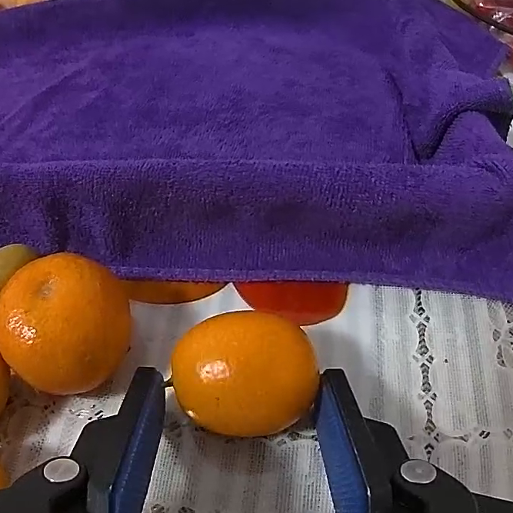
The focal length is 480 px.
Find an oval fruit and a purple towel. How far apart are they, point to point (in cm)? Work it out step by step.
Oval fruit: pixel (245, 374), depth ~ 10.7 cm
Purple towel: pixel (254, 128), depth ~ 20.4 cm
Difference across the image ~ 8.5 cm
Depth difference = 20.4 - 10.7 = 9.7 cm
Total distance = sqrt(difference across the image**2 + depth difference**2) = sqrt(8.5**2 + 9.7**2) = 12.9 cm
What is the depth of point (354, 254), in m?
0.143
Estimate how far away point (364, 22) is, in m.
0.254
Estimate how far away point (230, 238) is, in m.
0.145
